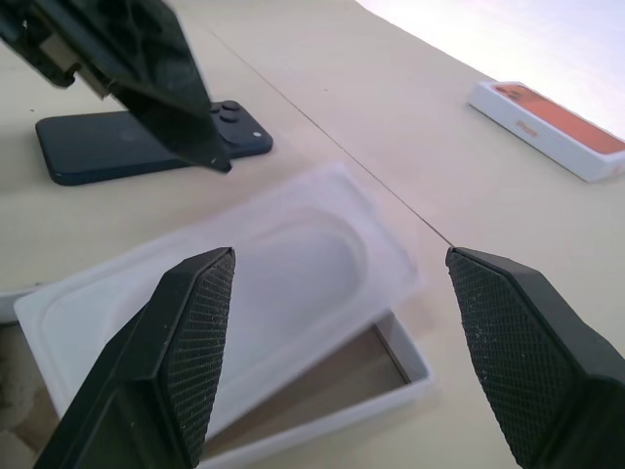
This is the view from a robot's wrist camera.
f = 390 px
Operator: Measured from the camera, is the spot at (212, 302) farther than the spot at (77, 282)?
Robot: No.
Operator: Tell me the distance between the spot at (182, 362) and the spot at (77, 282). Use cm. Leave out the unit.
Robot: 13.9
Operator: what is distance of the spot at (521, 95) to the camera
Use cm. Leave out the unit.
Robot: 47.3
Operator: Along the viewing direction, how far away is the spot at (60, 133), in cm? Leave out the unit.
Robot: 27.6
